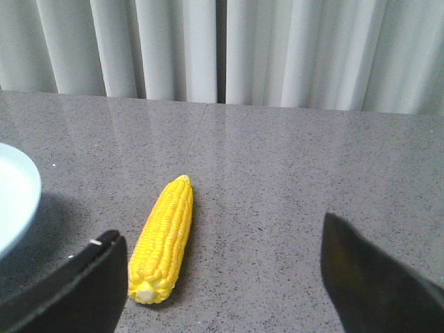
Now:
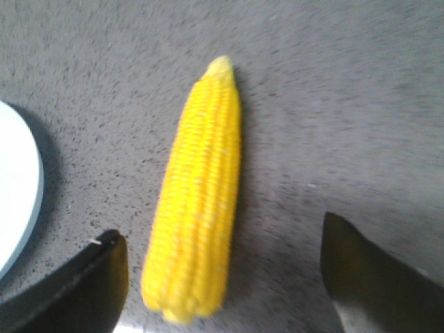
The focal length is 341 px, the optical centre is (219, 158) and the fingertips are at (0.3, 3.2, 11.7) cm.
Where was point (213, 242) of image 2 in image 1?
[173, 247]
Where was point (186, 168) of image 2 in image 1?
[160, 213]
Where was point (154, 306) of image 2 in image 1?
[134, 277]
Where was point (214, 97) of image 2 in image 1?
[179, 186]
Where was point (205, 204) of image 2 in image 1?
[170, 229]
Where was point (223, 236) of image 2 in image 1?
[179, 247]
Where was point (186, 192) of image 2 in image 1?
[159, 222]
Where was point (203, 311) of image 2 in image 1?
[163, 281]
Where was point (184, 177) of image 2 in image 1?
[159, 217]
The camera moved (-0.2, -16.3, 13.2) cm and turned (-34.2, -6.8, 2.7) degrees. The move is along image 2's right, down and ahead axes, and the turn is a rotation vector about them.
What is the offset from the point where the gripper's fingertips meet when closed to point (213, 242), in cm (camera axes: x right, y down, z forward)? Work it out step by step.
Same point in image 1: (173, 247)
Lens distortion: small
With the camera's turn undone = (173, 247) rotated by (34.2, 6.8, -2.7) degrees = (214, 38)
Disparity in y = 38 - 242 = -204 px
Pixels from centre = 38 - 158 = -120 px
Depth = (focal length * move down - pixels from centre * move ahead) / disparity = (341 * (-16.3) - (-120) * 13.2) / (-204) = (-5558.3 - (-1584)) / (-204) = -3974.3 / (-204) = 19.5 cm
Right of the camera = (x - centre x) * depth / focal length = (213 - 219) * 19.5 / 341 = -0.3 cm
Down from the camera = (y - centre y) * depth / focal length = (242 - 158) * 19.5 / 341 = 4.8 cm
From the fingertips = (right, down, depth) - fingertips = (-0.3, 4.8, 19.5) - (0.3, 3.2, 11.7) = (-0.6, 1.6, 7.8) cm
Between the fingers? no
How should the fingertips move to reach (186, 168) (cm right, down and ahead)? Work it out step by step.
Same point in image 1: (160, 213)
Lens distortion: small
With the camera's turn undone = (160, 213) rotated by (34.2, 6.8, -2.7) degrees = (197, 1)
Disparity in y = 1 - 168 = -167 px
Pixels from centre = 1 - 158 = -157 px
Depth = (focal length * move down - pixels from centre * move ahead) / disparity = (341 * (-16.3) - (-157) * 13.2) / (-167) = (-5558.3 - (-2072.4)) / (-167) = -3485.9 / (-167) = 20.9 cm
Right of the camera = (x - centre x) * depth / focal length = (186 - 219) * 20.9 / 341 = -2.0 cm
Down from the camera = (y - centre y) * depth / focal length = (168 - 158) * 20.9 / 341 = 0.6 cm
From the fingertips = (right, down, depth) - fingertips = (-2.0, 0.6, 20.9) - (0.3, 3.2, 11.7) = (-2.3, -2.6, 9.2) cm
Between the fingers? no
